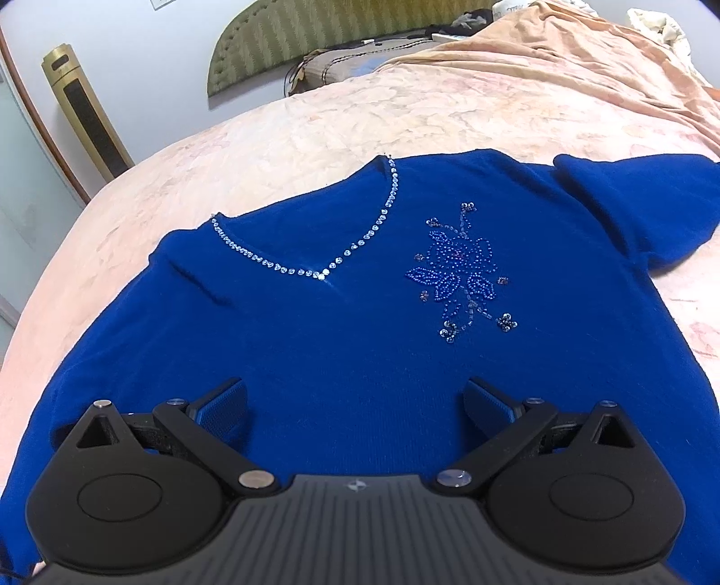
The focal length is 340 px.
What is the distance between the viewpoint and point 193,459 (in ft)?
0.222

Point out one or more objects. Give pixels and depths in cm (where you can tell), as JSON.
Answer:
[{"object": "beaded flower", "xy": [458, 274], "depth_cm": 21.0}, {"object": "gold tower fan", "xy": [85, 117]}, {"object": "royal blue sweater", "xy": [314, 351], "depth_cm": 19.7}, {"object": "pale pink floral bedspread", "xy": [314, 134], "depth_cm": 41.2}]

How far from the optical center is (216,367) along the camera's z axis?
20.4cm

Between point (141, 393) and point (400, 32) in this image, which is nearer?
point (141, 393)

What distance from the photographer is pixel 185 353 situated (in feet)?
0.713

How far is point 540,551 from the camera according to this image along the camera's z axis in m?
0.036

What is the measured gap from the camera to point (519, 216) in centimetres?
23.1

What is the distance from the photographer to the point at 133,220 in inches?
15.90

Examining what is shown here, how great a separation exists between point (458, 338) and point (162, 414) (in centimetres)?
15.1

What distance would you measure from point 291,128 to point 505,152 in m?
0.312

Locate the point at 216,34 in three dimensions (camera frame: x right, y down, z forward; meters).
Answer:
(-0.565, -1.054, 0.932)

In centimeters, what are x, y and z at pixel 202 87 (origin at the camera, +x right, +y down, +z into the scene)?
(-64.0, -87.3, 106.6)

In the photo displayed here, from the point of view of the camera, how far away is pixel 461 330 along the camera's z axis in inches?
7.27

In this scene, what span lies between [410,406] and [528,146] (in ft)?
0.961

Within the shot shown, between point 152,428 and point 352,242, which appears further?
point 352,242

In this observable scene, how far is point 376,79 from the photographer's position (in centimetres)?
54.1

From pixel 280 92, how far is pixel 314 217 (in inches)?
50.01

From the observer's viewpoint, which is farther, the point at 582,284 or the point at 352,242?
the point at 352,242
